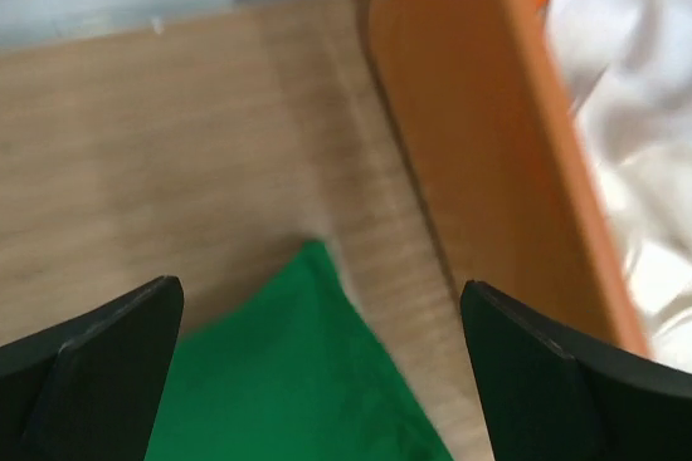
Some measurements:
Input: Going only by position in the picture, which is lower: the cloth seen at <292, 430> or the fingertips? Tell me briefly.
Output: The cloth seen at <292, 430> is lower in the picture.
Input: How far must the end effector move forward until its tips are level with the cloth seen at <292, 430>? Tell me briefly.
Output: 0.016 meters ahead.
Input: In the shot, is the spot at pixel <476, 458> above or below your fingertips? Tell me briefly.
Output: In the shot, the spot at pixel <476, 458> is below the fingertips.
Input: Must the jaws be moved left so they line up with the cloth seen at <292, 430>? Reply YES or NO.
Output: YES.
